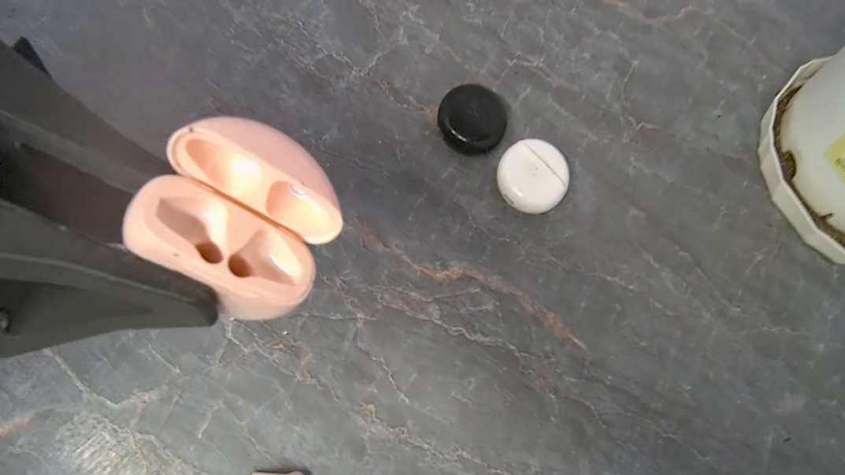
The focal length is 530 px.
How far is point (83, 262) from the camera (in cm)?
12.1
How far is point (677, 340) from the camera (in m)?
0.36
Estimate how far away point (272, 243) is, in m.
0.13
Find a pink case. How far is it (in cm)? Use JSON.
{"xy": [222, 223], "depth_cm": 12.7}
